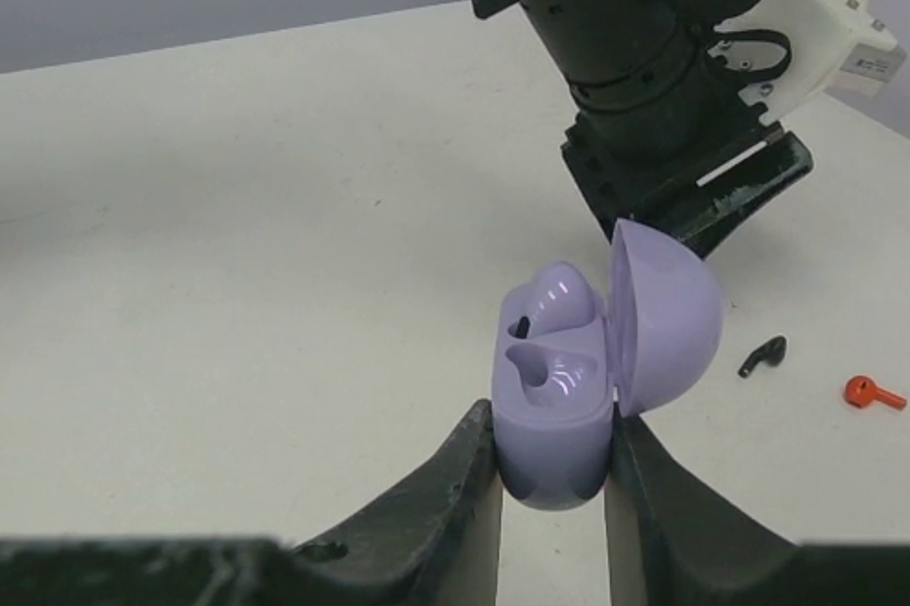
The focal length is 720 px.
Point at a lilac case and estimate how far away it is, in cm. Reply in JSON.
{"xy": [647, 347], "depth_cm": 10.9}
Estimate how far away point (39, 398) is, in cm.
33.2
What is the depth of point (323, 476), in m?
0.317
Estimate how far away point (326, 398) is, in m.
0.349
